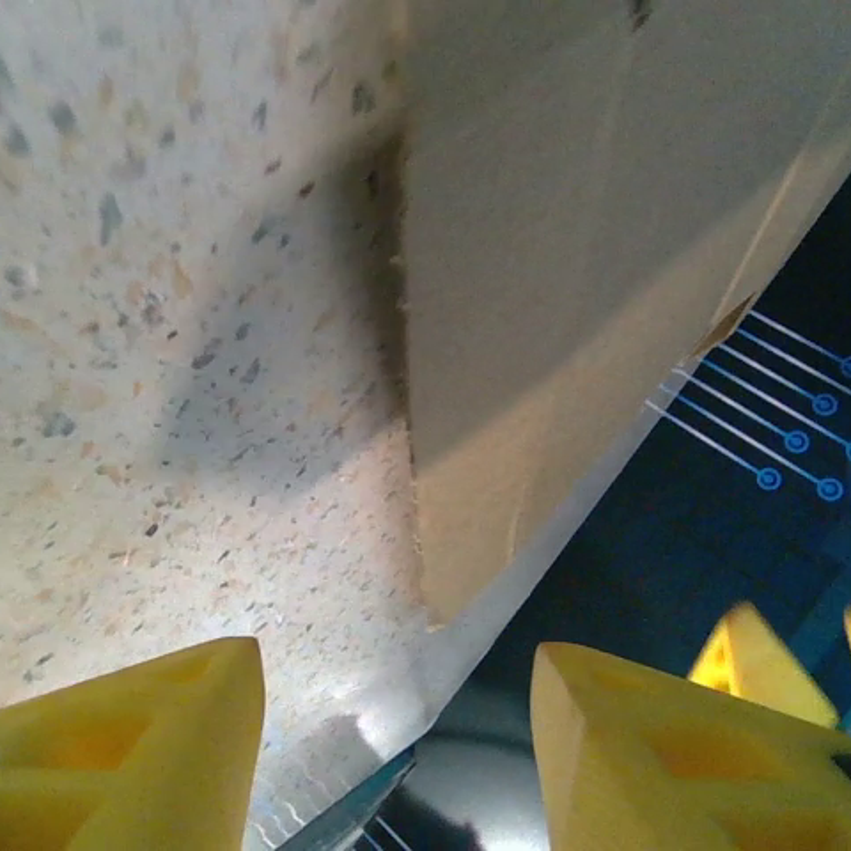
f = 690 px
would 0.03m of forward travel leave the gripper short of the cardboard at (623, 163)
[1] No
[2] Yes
[2]
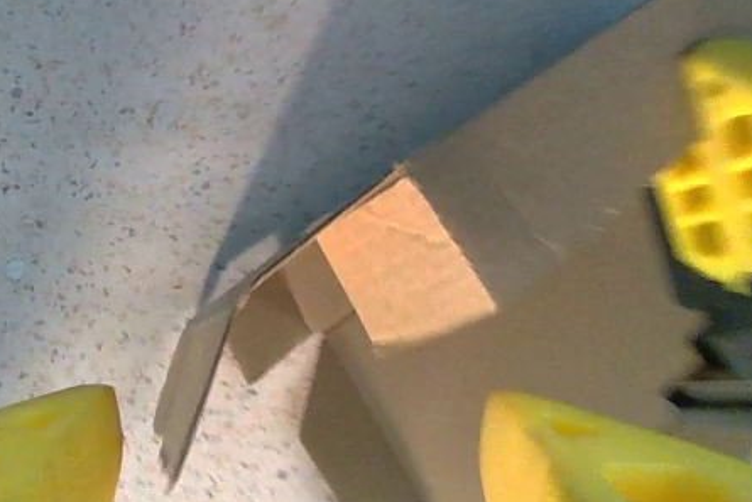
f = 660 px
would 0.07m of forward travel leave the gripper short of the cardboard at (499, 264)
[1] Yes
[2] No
[2]
